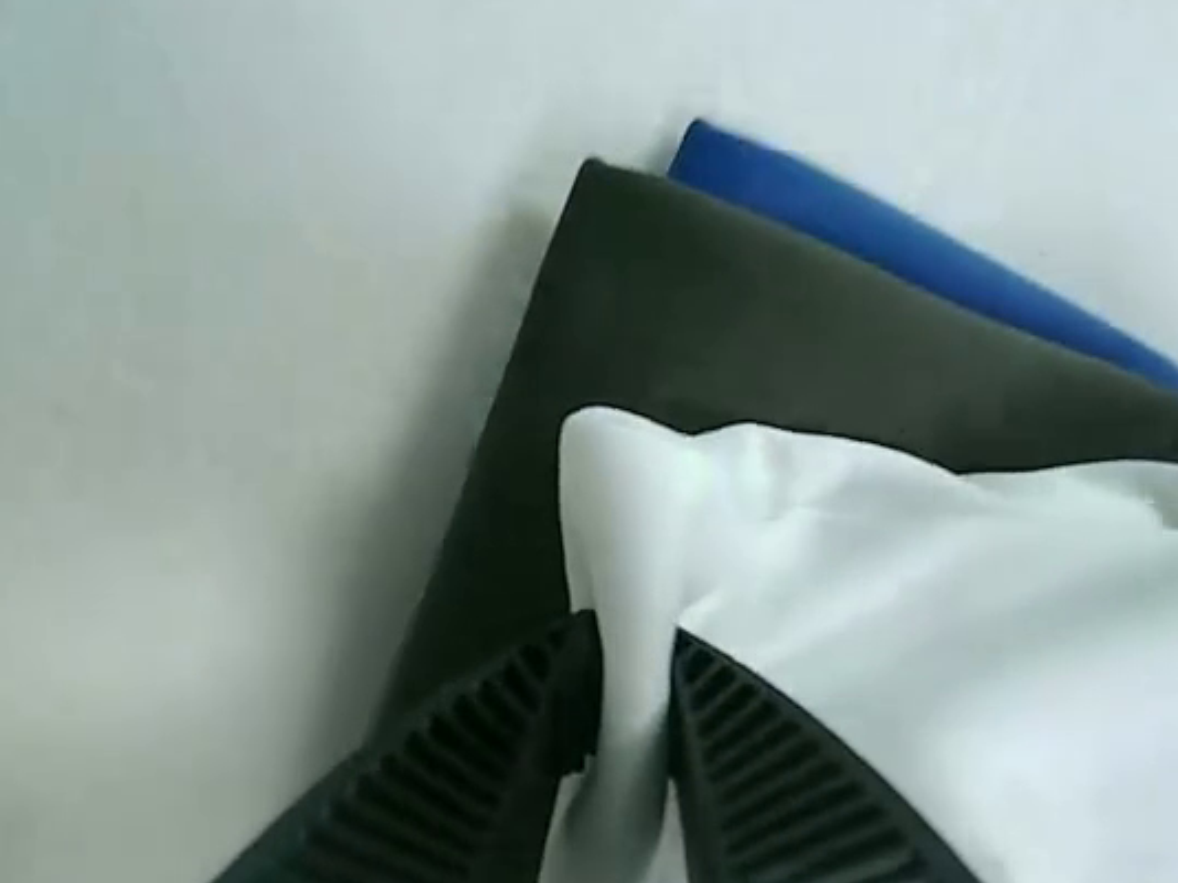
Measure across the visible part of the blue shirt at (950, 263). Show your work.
Physical size ≈ 9.8 cm
Edges: (679, 144), (1170, 360)
Size in pixels = √((1170 - 679)² + (360 - 144)²) = 536 px
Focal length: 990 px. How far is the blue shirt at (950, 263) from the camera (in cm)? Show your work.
Distance from the camera = focal length × physical size / size in pixels = 990 × 9.8 / 536 = 18.1 cm
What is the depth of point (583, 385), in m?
0.146
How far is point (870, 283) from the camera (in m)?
0.158
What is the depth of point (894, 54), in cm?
18.2
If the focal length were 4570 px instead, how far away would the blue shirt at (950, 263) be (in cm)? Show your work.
Distance from the camera = focal length × physical size / size in pixels = 4570 × 9.8 / 536 = 83.6 cm
